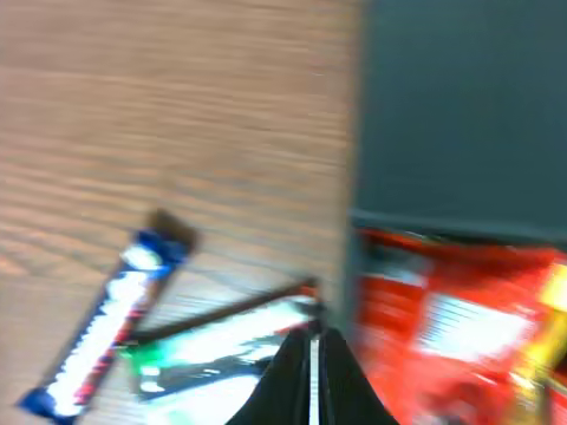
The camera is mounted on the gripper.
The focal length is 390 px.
Next: depth of the point at 255,98 minus depth of the point at 515,178.
8.9 centimeters.

distance camera the green-white wrapped bar at 215,353
23.7 centimeters.

What is the true 3D distance from the point at 139,84 to the green-white wrapped bar at 215,353?
18.2 centimeters.

Depth of the point at 139,84 from the viewer?
26.3 centimeters.

From the camera's viewpoint, is the point at 525,83 closer in than the point at 321,26?
Yes.

What is the depth value of the point at 242,53?
25.2 centimeters.

What distance is there between the point at 525,83 and the point at 321,26?
12.6 centimeters.

Not the pixel distance, the real one: how far is the point at 242,53 from the point at 255,98?
3.1 centimeters.

